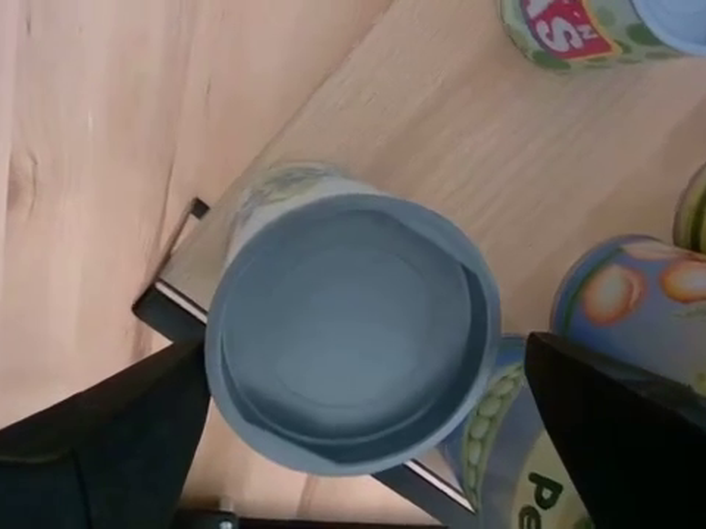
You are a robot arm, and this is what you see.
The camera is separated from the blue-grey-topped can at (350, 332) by 106 millimeters.
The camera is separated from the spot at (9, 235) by 284 millimeters.
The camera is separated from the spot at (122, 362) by 324 millimeters.
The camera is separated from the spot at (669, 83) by 195 millimeters.
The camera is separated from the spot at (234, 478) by 370 millimeters.
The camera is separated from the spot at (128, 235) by 301 millimeters.
